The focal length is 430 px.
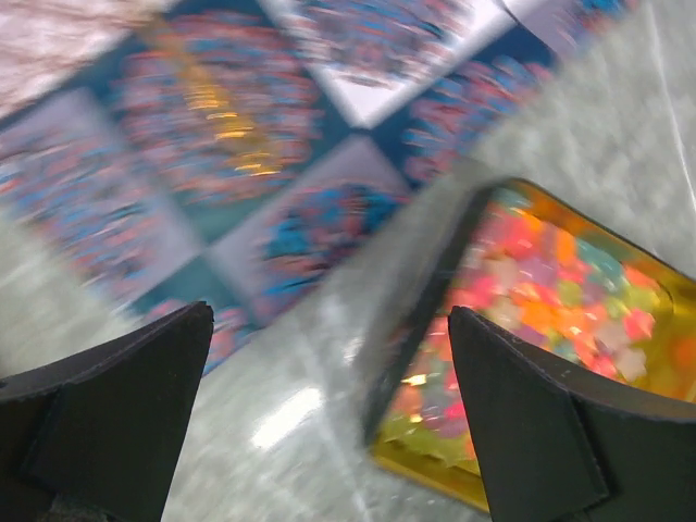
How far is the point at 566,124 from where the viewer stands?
10.69 inches

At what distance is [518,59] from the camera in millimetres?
253

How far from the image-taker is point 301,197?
25.3cm

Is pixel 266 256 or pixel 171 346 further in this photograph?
pixel 266 256

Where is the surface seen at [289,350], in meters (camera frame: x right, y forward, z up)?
(-0.035, 0.264, -0.054)

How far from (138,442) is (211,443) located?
18.2 centimetres

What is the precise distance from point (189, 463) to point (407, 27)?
11.75 inches

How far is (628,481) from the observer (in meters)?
0.058

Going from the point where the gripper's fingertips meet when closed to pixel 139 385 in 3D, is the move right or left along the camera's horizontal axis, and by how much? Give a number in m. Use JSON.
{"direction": "left", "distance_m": 0.043}

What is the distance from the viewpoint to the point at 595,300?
10.78 inches

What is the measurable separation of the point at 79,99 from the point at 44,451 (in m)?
0.229

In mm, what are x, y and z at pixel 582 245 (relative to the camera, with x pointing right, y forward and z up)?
(150, 269, 12)

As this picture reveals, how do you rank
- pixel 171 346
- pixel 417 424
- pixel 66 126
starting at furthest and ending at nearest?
pixel 417 424, pixel 66 126, pixel 171 346

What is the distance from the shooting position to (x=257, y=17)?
0.243m

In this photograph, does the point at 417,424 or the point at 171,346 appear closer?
the point at 171,346

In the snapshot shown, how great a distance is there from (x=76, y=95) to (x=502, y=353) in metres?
0.258

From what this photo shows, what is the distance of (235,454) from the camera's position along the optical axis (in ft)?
0.873

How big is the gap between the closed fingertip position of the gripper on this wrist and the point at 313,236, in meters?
0.110

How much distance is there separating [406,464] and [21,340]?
0.787ft

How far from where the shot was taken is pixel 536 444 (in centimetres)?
8.1

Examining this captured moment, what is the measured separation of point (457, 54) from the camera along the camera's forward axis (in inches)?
10.13

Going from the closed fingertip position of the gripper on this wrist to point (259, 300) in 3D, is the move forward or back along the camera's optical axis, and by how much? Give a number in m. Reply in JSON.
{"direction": "forward", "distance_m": 0.104}

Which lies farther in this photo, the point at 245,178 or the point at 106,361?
the point at 245,178

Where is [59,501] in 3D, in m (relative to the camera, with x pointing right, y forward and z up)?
(-0.051, 0.075, -0.042)

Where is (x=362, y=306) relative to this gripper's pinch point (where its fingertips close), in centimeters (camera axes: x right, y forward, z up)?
(1.6, 11.8, -0.9)

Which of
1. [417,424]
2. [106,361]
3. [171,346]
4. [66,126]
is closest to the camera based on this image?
[106,361]

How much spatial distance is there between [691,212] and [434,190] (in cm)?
18.2
